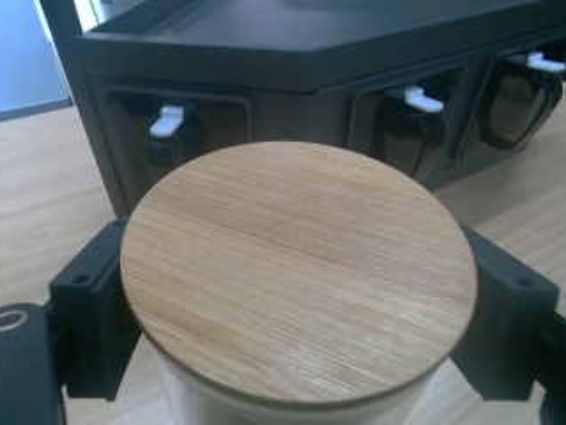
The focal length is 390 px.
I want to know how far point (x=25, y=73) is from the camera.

140.4 cm

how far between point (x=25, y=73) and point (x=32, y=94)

8.8 cm

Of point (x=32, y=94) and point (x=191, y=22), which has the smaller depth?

point (x=191, y=22)

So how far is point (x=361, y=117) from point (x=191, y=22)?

15.4 cm

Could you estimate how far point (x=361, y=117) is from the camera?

21.5 cm

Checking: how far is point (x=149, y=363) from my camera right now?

21.4 cm

